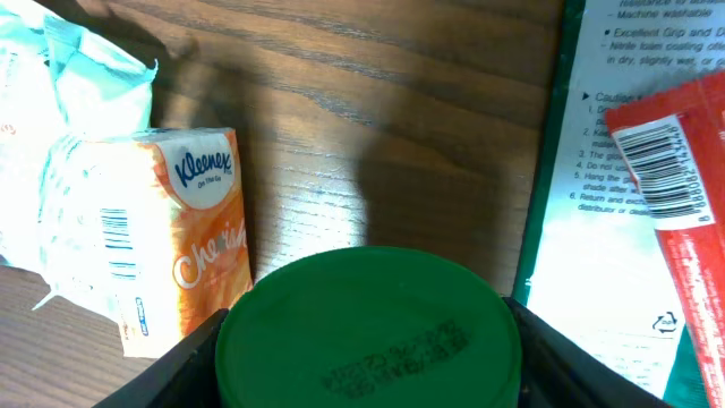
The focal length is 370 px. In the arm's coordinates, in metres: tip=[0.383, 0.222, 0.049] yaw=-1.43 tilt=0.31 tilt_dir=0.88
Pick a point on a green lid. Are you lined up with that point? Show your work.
Green lid: pixel (374, 328)
Going straight down, the gripper lands at: (388, 261)
Offset right in the image ≈ 0.007 m (measured in the arm's xy plane; from this camera angle, the point appears left of the landing spot)
Offset up in the image ≈ 0.012 m (measured in the arm's xy plane; from this camera angle, the point appears below the landing spot)
Image right, in the arm's axes = (cos(yaw), sin(yaw)) = (cos(-1.43), sin(-1.43)) = (0.140, -0.990)
Image up, in the arm's axes = (-sin(yaw), cos(yaw)) = (0.990, 0.140)
Move = offset right × image right + offset up × image up = 0.007 × (0.140, -0.990) + 0.012 × (0.990, 0.140) = (0.013, -0.005) m
Target = tip + move = (0.383, 0.222) + (0.013, -0.005) = (0.396, 0.217) m
Distance to move = √(0.013² + (-0.005)²) = 0.014 m
Lined up (within 0.02 m)? 0.014 < 0.02, so yes
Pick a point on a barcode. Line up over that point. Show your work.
Barcode: pixel (653, 143)
Going straight down, the gripper lands at: (388, 261)
Offset right in the image ≈ 0.078 m
Offset up in the image ≈ 0.050 m
Image right, in the arm's axes = (cos(yaw), sin(yaw)) = (cos(-1.43), sin(-1.43)) = (0.140, -0.990)
Image up, in the arm's axes = (-sin(yaw), cos(yaw)) = (0.990, 0.140)
Move = offset right × image right + offset up × image up = 0.078 × (0.140, -0.990) + 0.050 × (0.990, 0.140) = (0.060, -0.070) m
Target = tip + move = (0.383, 0.222) + (0.060, -0.070) = (0.443, 0.152) m
Distance to move = √(0.060² + (-0.070)²) = 0.092 m
Lined up already (within 0.02 m)? 0.092 ≥ 0.02, so no
